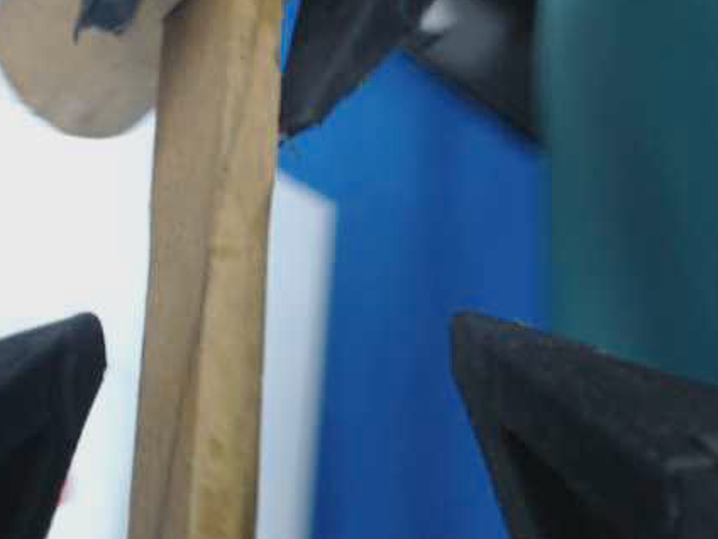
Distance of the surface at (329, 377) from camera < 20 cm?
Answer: no
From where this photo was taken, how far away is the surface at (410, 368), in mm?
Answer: ~515 mm
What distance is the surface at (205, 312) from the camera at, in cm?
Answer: ~12 cm
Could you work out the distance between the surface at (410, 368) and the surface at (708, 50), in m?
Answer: ~0.21 m
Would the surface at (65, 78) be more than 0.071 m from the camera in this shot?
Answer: yes
